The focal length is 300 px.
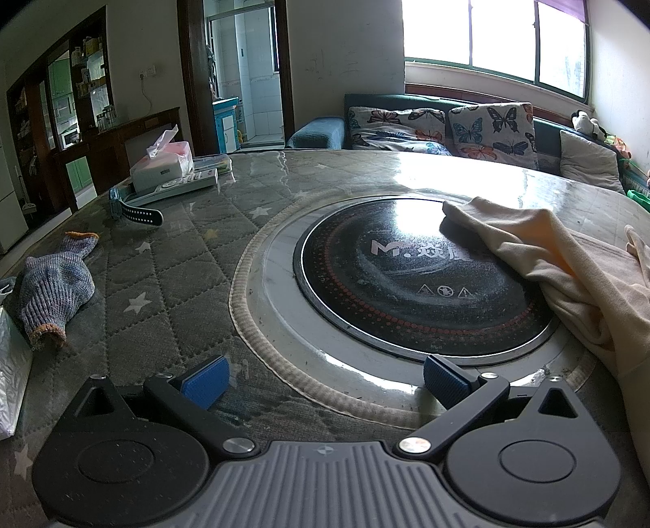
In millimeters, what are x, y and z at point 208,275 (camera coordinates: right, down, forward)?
(-95, -9, 228)

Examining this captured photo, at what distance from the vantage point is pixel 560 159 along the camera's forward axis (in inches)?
60.14

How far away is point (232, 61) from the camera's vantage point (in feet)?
10.10

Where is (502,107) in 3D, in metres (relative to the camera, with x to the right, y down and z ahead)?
(1.110, -1.139, 1.421)

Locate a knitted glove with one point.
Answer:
(53, 288)

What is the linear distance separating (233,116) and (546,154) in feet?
10.18

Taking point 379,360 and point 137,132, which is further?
point 137,132

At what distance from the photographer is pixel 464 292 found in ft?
0.67

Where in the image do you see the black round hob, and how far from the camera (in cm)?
(398, 276), 22.4 cm

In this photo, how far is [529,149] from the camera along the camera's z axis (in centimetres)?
148.7

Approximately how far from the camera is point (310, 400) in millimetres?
142

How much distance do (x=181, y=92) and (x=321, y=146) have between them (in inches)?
59.34

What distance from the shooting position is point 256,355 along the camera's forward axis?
0.17 m

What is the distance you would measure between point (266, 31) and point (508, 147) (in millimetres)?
3370

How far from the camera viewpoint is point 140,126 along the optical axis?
1.67m

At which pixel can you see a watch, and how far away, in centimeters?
(136, 211), 30.5 centimeters

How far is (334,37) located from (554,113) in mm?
1888

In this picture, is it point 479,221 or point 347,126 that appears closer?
point 479,221

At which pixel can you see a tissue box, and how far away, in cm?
[164, 163], 38.7 cm

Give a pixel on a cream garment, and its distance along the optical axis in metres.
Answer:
(568,268), 0.182 metres

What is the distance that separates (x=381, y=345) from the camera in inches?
6.79

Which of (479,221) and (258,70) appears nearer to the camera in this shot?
(479,221)
